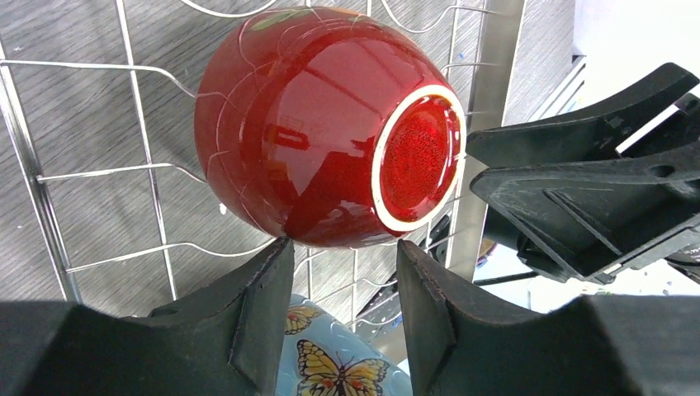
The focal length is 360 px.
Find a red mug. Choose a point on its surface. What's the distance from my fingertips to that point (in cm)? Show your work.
Where the fingertips would meet: pixel (344, 243), depth ≈ 14.9 cm
Red mug: pixel (331, 124), depth ≈ 11.3 cm
Ahead = object depth − fingertip depth = 11.3 − 14.9 = -3.6 cm
Right of the fingertips ≈ -0.3 cm
Down from the fingertips ≈ -4.2 cm
Distance = √(ahead² + right² + down²) = √((-3.6)² + (-0.3)² + (-4.2)²) = 5.5 cm
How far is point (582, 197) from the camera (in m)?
0.173
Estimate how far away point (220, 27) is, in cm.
19.3
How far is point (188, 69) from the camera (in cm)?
18.9
